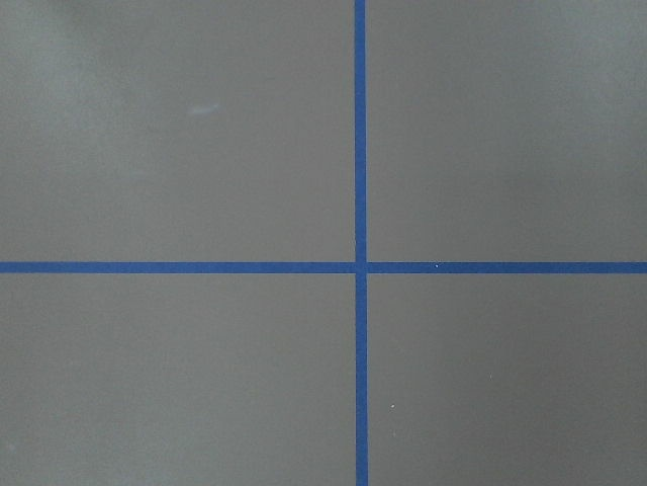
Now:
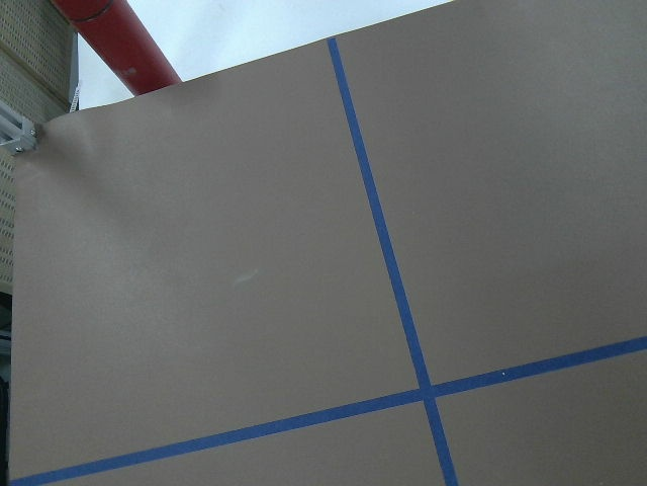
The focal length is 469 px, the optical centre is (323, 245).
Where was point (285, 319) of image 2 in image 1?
[238, 165]
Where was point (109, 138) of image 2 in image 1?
out of view
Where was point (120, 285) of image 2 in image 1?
[62, 84]
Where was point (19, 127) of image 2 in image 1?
out of view
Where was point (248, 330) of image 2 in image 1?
[196, 167]
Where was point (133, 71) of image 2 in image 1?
out of view
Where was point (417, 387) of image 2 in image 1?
[353, 260]
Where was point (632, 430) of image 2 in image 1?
[532, 339]
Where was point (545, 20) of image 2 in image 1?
out of view
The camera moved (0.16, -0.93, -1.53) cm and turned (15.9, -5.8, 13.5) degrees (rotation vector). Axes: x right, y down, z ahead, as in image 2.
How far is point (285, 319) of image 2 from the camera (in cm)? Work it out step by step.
Same point in image 1: (238, 165)
Lens distortion: small
Without the rotation = (238, 165) rotated by (-15.9, 5.8, -13.5) degrees = (286, 311)
Shift in y = 311 - 319 = -8 px, too small to triangulate
Estimated depth ≈ 44.1 cm
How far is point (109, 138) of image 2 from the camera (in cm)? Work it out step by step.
Same point in image 1: out of view, so can't triangulate
Estimated depth ≈ 54.4 cm
